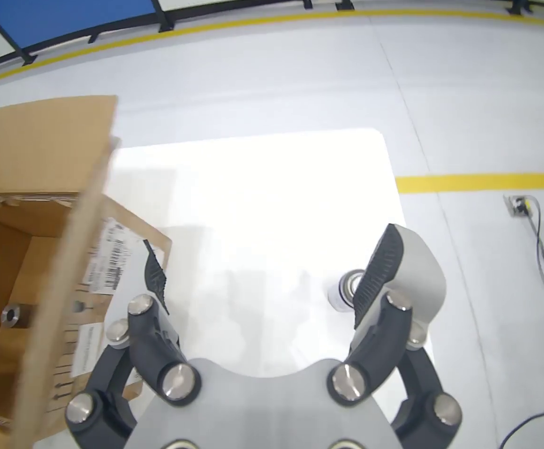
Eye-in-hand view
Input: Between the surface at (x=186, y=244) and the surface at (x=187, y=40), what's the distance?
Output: 6.6ft
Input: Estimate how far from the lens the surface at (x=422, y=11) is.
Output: 5.2ft
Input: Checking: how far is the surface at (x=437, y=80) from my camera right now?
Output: 4.3ft
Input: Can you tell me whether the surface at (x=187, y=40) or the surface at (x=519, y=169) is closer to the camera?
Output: the surface at (x=519, y=169)
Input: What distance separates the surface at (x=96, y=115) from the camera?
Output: 0.8ft
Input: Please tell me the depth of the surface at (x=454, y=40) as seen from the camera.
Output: 4.7ft
